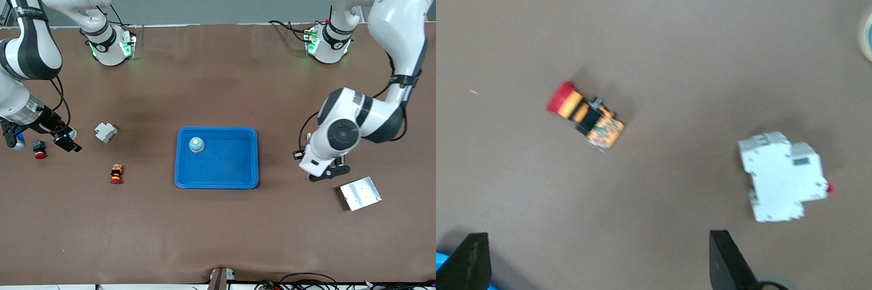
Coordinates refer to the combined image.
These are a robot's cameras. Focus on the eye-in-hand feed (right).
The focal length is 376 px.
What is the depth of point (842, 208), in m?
0.380
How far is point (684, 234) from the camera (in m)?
0.416
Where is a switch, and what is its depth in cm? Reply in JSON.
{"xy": [588, 116], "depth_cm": 37.9}
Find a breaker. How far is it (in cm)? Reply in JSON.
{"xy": [783, 177], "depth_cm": 34.8}
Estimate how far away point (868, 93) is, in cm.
35.4
